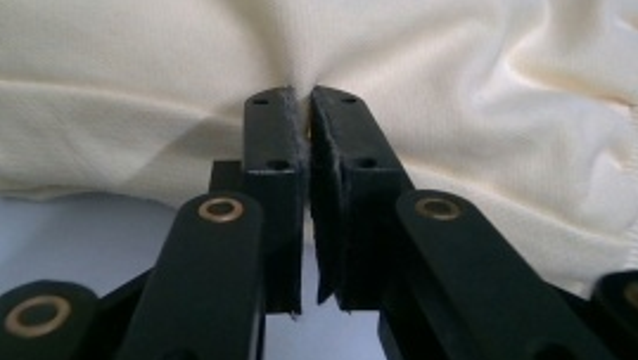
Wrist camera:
Input: Estimate the camera's range to the spot at (537,254). Tell me briefly.
Output: The spot at (537,254) sits about 0.152 meters away.
Input: What's the distance to the spot at (271,197) from the camera position? Tell me briefly.
Output: Estimated at 0.085 meters.
Input: What distance separates the spot at (598,245) from the camera? Tell me briefly.
Output: Roughly 0.157 meters from the viewpoint.
